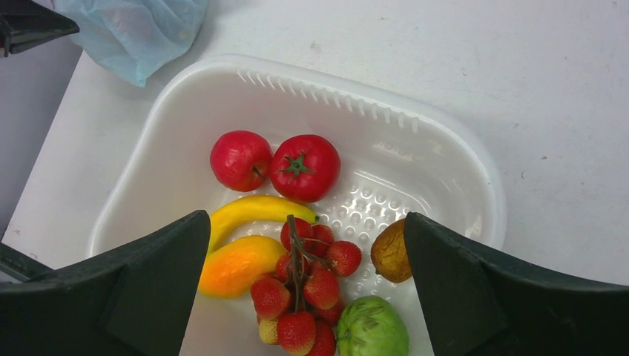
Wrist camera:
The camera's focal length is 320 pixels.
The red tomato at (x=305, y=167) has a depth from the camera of 0.355 m.
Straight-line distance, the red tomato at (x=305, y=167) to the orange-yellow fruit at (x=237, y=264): 0.134 m.
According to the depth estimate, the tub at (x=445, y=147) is 0.254 m from the camera.
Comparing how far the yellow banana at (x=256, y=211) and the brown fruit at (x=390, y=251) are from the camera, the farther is the yellow banana.
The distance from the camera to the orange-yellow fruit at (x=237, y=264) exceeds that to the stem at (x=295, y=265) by 0.055 m.
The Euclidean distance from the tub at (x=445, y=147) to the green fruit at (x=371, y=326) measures 0.174 m.
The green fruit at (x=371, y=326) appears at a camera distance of 0.296 m.
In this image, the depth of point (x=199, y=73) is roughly 0.330 m.
